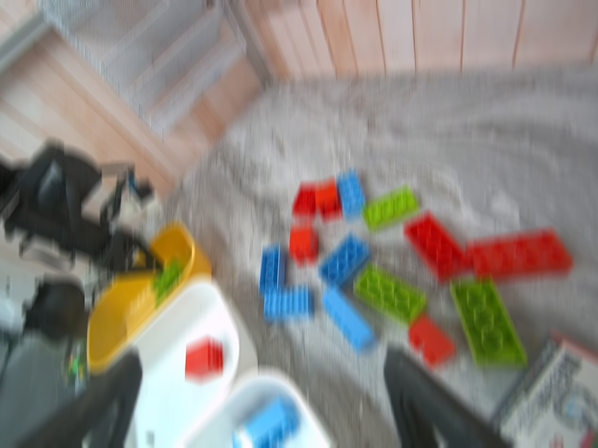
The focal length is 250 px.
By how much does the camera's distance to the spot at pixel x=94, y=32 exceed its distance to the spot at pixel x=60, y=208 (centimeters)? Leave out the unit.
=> 20.5
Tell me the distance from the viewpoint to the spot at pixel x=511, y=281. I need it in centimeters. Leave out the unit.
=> 27.0
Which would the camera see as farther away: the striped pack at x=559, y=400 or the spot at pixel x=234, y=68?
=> spot at pixel x=234, y=68
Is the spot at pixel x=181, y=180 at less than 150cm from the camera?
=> Yep.
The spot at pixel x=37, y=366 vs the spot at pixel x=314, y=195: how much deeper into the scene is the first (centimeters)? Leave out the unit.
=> 10.6
